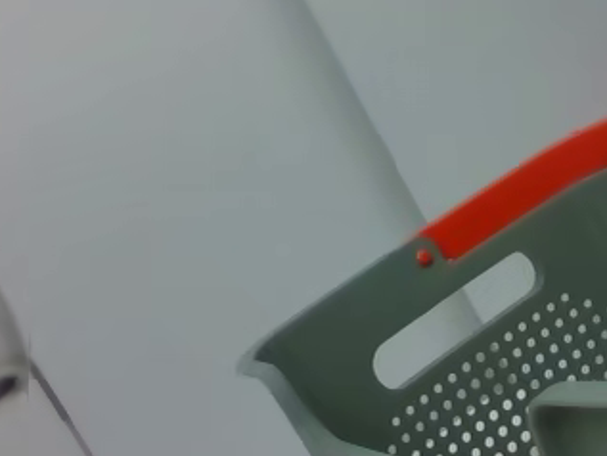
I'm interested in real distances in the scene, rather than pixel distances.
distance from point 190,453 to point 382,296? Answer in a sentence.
The actual distance between point 190,453 and point 382,296 is close to 12.3 inches.

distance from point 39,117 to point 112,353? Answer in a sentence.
The actual distance between point 39,117 and point 112,353 is close to 6.8 inches.

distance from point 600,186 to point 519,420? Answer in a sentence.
The actual distance between point 600,186 and point 519,420 is close to 5.4 inches.

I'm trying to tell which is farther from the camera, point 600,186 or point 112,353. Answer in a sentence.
Measured from the camera, the farther of point 600,186 and point 112,353 is point 112,353.

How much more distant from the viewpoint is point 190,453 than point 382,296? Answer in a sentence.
The depth of point 190,453 exceeds that of point 382,296 by 10.1 inches.

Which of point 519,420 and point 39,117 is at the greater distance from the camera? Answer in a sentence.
Measured from the camera, the farther of point 519,420 and point 39,117 is point 39,117.

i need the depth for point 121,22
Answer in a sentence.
The depth of point 121,22 is 32.9 inches.

